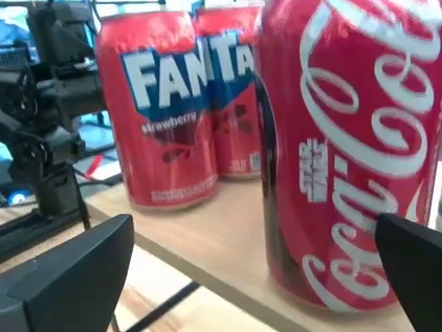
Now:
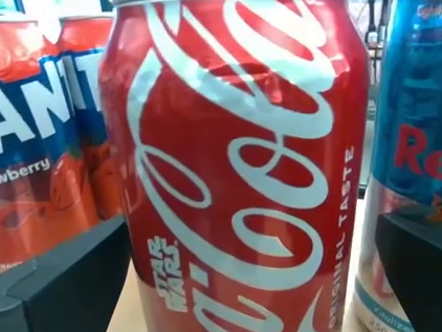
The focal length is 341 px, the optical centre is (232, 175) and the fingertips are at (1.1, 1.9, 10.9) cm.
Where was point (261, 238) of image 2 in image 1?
[390, 133]
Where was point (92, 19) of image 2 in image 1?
[220, 9]
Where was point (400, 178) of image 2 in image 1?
out of view
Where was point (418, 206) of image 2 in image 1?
out of view
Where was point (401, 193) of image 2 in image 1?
out of view
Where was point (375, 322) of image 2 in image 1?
out of view
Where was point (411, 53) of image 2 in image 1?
out of view
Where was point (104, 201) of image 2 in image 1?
[219, 156]
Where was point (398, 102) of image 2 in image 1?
out of view
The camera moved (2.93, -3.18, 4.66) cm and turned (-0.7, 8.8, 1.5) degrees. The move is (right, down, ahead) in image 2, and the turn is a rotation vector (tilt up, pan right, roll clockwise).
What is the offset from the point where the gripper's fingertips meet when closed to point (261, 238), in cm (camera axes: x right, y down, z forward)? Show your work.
Same point in image 1: (390, 133)
Lens distortion: small
Without the rotation = (390, 133) rotated by (0.7, -8.8, -1.5) degrees = (329, 128)
Parallax in y = 128 - 238 = -110 px
Pixels from centre = 128 - 175 = -47 px
Depth = (focal length * move down - pixels from centre * move ahead) / parallax = (341 * (-3.18) - (-47) * 4.66) / (-110) = (-1084.38 - (-219.02)) / (-110) = -865.36 / (-110) = 7.9 cm
Right of the camera = (x - centre x) * depth / focal length = (261 - 232) * 7.9 / 341 = 0.7 cm
Down from the camera = (y - centre y) * depth / focal length = (238 - 175) * 7.9 / 341 = 1.5 cm
Offset = (right, down, depth) - fingertips = (0.7, 1.5, 7.9) - (1.1, 1.9, 10.9) = (-0.4, -0.4, -3.0) cm
If I closed now, would that point be between the fingertips? maybe
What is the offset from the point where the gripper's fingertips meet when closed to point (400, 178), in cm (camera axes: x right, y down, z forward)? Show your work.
Same point in image 1: out of view, so can't triangulate
Depth ≈ 10.1 cm
Right of the camera = (x - centre x) * depth / focal length = (400 - 232) * 10.1 / 341 = 5.0 cm
Down from the camera = (y - centre y) * depth / focal length = (178 - 175) * 10.1 / 341 = 0.1 cm
Offset = (right, down, depth) - fingertips = (5.0, 0.1, 10.1) - (1.1, 1.9, 10.9) = (3.9, -1.8, -0.8) cm
If I closed now, would that point be between the fingertips? no
